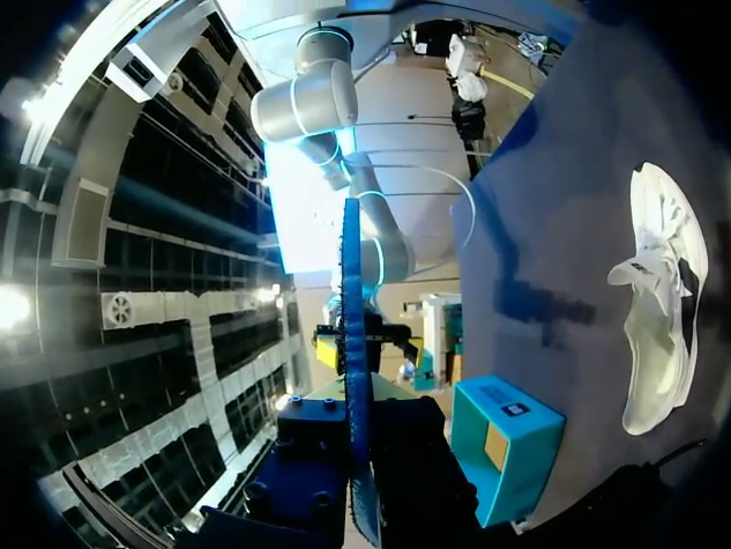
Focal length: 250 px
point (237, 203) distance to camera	480.6 cm
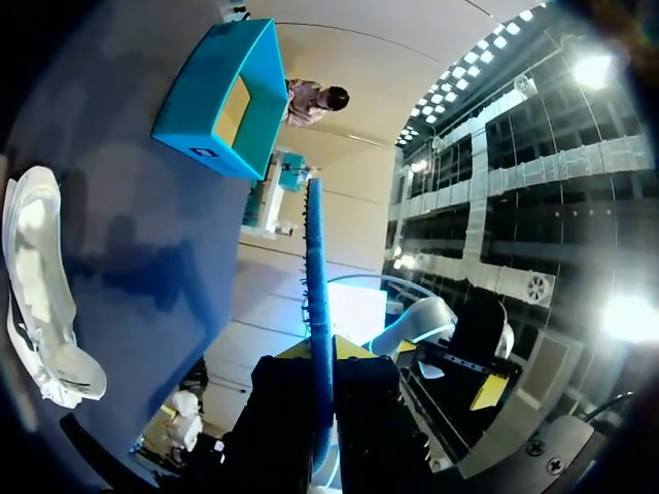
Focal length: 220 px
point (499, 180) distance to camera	325.9 cm
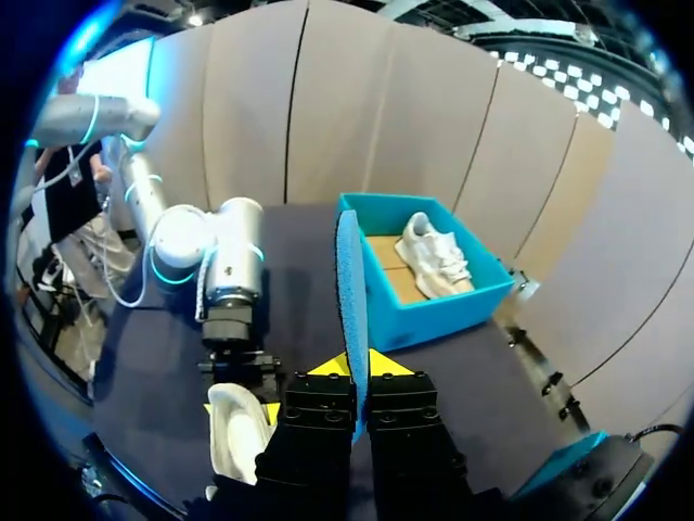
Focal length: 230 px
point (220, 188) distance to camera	151.7 cm
